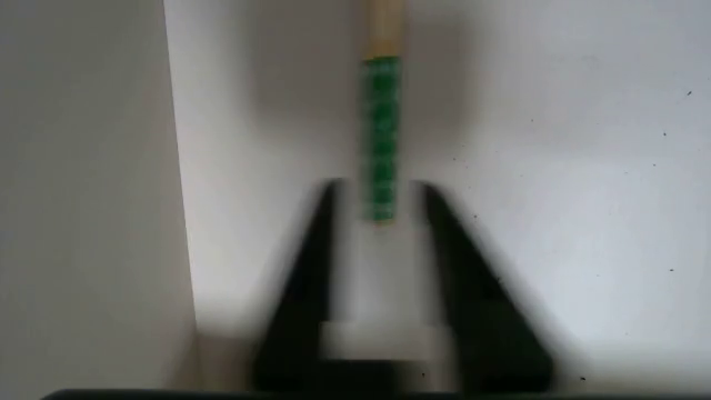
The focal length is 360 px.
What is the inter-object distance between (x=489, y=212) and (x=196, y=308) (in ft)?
0.576

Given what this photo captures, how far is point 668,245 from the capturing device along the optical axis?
18.8 cm

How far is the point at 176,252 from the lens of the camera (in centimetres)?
19.0

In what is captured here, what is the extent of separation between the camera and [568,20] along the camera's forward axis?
158 millimetres

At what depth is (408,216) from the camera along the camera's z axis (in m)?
0.191

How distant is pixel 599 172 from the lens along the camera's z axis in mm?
179

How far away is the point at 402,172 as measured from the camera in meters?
0.183

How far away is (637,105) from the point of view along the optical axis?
16.7cm

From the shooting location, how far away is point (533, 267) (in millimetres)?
197

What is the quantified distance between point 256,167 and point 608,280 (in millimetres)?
198

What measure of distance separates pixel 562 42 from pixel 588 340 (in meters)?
0.164

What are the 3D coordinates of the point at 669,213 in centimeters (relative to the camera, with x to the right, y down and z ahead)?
(15.9, 0.6, 18.3)

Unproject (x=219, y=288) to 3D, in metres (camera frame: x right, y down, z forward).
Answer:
(-0.079, 0.050, 0.211)

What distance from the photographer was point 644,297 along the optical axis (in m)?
0.199

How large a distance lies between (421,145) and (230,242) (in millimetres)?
116

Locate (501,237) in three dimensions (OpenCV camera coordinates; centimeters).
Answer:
(7.7, 1.9, 19.2)

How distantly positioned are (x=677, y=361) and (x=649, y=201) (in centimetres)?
10.4

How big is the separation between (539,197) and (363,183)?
89mm
